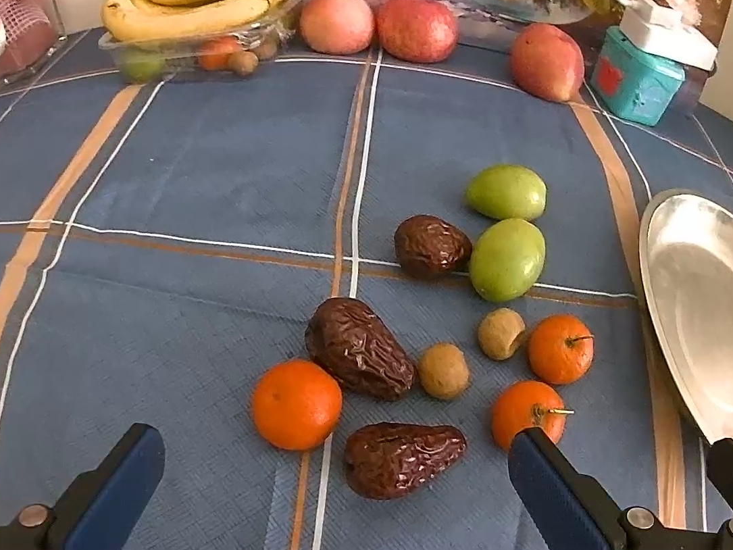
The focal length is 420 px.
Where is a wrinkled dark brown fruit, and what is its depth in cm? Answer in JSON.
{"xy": [346, 337], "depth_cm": 17.9}
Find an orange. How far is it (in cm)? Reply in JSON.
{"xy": [297, 398], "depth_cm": 16.5}
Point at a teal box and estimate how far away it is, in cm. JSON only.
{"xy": [635, 81], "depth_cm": 28.1}
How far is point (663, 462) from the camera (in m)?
0.170
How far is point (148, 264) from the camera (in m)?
0.232
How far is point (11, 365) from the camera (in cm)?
19.8
